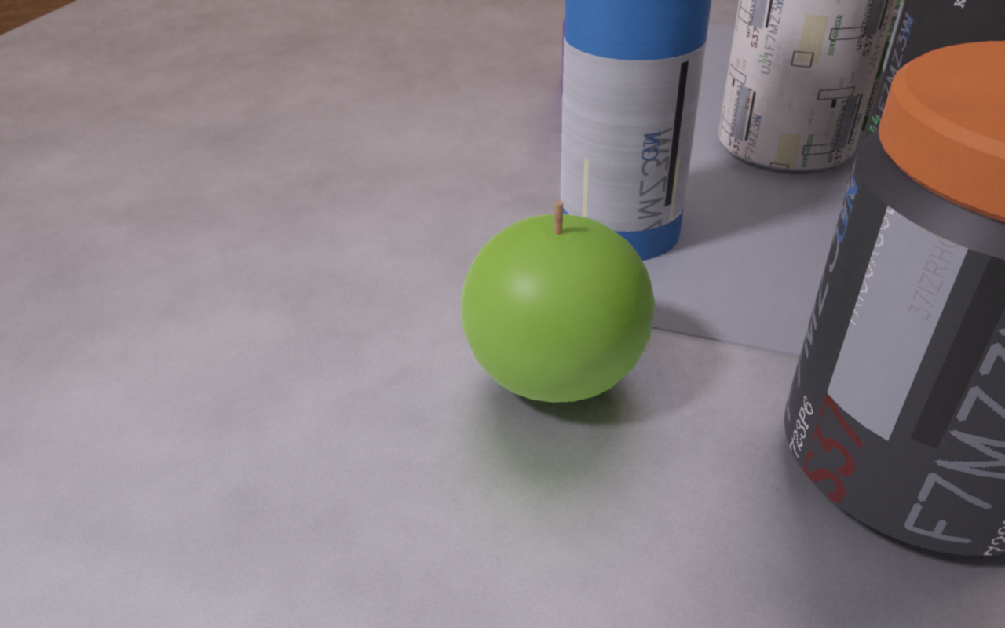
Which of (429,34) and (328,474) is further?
(429,34)

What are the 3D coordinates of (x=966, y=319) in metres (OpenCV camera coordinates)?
(0.096, 0.001, 0.158)

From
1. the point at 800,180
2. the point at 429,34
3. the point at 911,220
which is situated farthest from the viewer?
the point at 429,34

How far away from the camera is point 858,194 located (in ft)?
0.58

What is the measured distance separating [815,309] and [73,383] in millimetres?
243

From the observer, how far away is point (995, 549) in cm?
19.3

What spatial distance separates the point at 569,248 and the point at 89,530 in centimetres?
15.9

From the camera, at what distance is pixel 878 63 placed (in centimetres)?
34.2

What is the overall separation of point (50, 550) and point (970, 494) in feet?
0.79

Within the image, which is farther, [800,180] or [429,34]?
[429,34]

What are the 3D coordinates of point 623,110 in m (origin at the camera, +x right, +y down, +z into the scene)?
(0.043, -0.073, 0.273)

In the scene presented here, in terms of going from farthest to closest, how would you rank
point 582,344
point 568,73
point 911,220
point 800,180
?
point 800,180
point 568,73
point 582,344
point 911,220

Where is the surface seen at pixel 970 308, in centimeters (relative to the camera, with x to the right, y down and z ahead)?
(9.6, -0.1, 15.7)

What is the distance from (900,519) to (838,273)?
6.6 centimetres

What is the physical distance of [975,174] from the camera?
0.484ft

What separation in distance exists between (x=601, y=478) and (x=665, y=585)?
0.124 feet

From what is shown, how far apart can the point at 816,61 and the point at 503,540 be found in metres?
0.25

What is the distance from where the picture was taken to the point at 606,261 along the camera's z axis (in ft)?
0.73

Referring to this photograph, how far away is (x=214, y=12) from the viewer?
599 mm

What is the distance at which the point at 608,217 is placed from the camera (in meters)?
0.30

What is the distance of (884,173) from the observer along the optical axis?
17.0cm

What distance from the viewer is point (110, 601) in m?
0.20

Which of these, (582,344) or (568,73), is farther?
(568,73)
